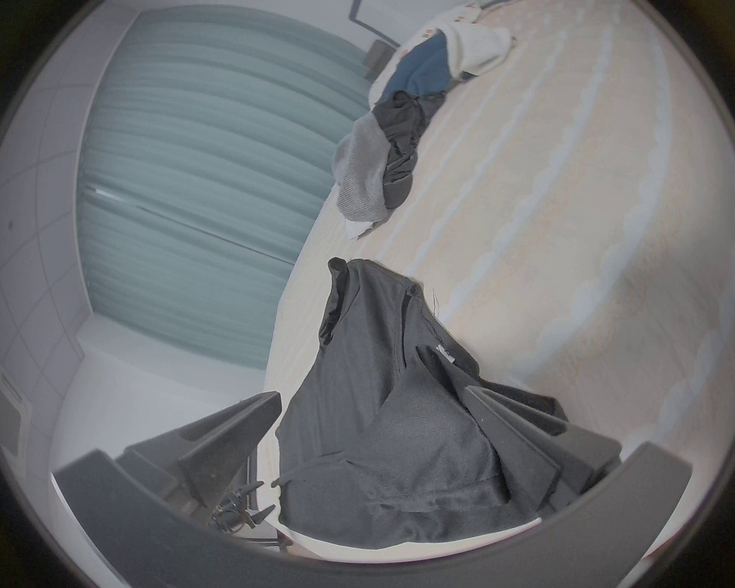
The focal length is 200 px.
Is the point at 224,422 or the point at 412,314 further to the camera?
the point at 412,314

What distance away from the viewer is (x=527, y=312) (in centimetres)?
10.6

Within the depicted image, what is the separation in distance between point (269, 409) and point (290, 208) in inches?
62.64

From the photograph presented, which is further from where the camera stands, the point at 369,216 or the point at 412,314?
the point at 369,216

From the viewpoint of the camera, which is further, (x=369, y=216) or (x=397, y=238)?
(x=369, y=216)

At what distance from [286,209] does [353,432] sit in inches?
61.23

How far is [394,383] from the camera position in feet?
0.613

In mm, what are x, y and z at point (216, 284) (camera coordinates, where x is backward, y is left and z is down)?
(-1569, 1404, -95)

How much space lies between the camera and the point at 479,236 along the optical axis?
6.16 inches

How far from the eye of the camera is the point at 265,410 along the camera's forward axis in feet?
0.246

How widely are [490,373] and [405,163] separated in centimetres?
33.0

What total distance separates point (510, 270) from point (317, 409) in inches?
13.82

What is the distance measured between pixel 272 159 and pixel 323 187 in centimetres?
42.7

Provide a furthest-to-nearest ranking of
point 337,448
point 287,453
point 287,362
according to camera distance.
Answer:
1. point 287,362
2. point 287,453
3. point 337,448

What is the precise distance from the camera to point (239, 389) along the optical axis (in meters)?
1.967

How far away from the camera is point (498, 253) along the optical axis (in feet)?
0.446

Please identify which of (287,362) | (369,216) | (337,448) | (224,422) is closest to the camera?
(224,422)

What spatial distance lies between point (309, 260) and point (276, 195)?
84.4cm

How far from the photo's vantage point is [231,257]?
1.477 meters

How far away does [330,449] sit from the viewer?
0.797 ft

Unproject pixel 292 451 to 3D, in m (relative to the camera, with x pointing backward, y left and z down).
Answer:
(-0.370, 0.174, 0.366)

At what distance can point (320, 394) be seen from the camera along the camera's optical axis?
1.067 ft

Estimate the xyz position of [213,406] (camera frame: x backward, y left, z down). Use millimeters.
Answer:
(-1657, 1691, 1232)
